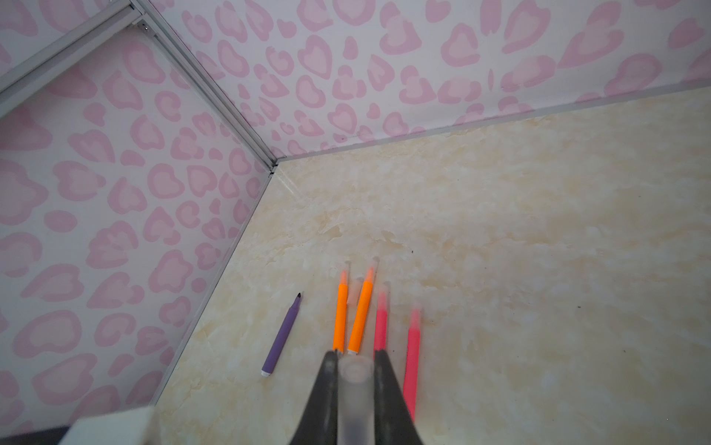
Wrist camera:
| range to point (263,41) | 49.7 cm |
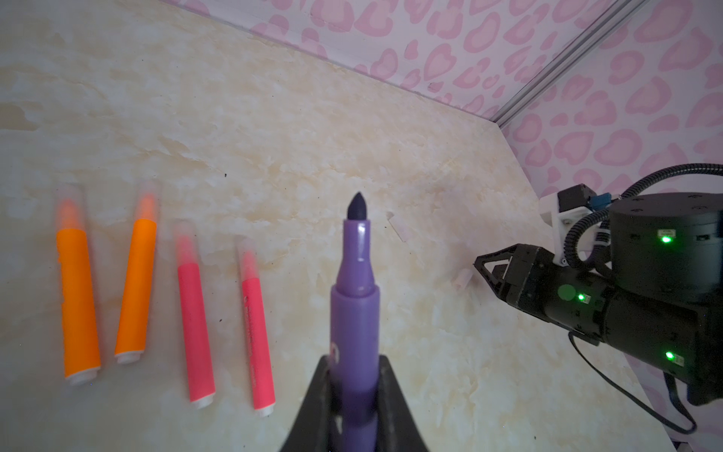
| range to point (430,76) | 57.3 cm |
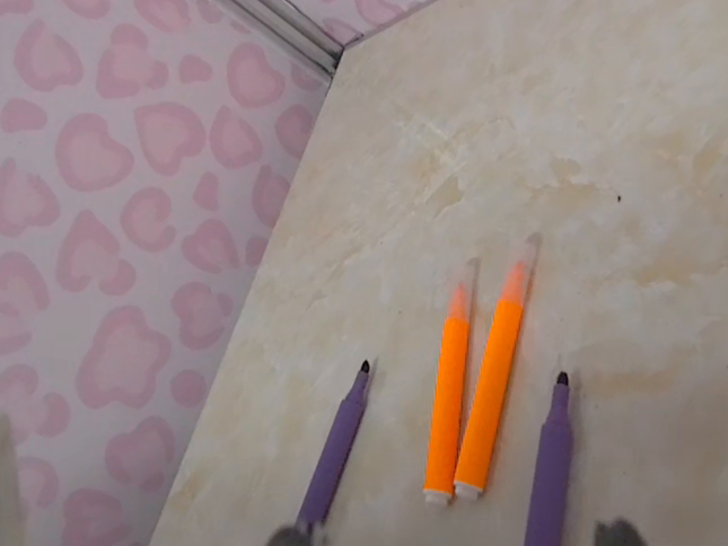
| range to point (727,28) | 38.8 cm |
